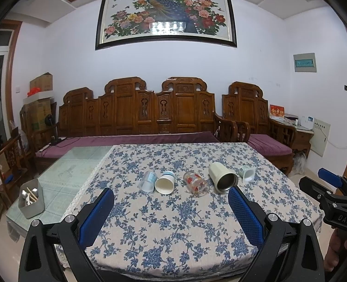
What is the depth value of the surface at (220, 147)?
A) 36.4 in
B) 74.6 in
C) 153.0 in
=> A
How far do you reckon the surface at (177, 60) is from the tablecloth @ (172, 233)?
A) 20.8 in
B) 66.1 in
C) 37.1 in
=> B
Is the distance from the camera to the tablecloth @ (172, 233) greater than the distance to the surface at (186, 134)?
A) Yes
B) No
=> B
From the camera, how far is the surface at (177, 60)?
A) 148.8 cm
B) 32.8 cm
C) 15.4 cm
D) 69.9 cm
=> A
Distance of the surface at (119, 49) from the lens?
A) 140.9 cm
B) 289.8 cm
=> A
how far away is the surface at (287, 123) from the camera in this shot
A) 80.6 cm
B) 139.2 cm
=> B
